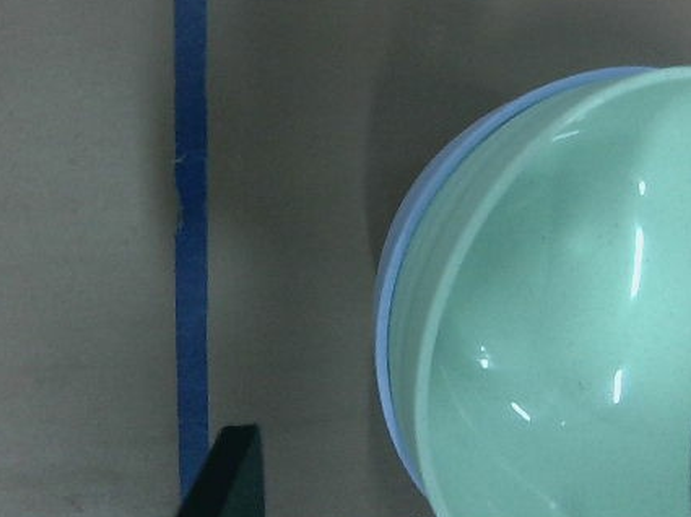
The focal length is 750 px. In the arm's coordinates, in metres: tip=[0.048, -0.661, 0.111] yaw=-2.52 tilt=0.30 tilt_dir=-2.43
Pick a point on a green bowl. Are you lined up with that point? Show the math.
Green bowl: pixel (625, 272)
Where the gripper would land: (357, 310)
Error right in the picture ≈ 0.096 m
Error up in the picture ≈ 0.010 m
Picture right, in the arm's axes = (cos(yaw), sin(yaw)) = (cos(-2.52), sin(-2.52)) = (-0.813, -0.582)
Picture up, in the arm's axes = (-sin(yaw), cos(yaw)) = (0.582, -0.813)
Move = error right · picture right + error up · picture up = 0.096 · (-0.813, -0.582) + 0.010 · (0.582, -0.813) = (-0.072, -0.064) m
Goal = tip + move = (0.048, -0.661) + (-0.072, -0.064) = (-0.024, -0.725) m
Distance to move = √((-0.072)² + (-0.064)²) = 0.096 m
Lined up (within 0.02 m)? 0.096 ≥ 0.02, so no
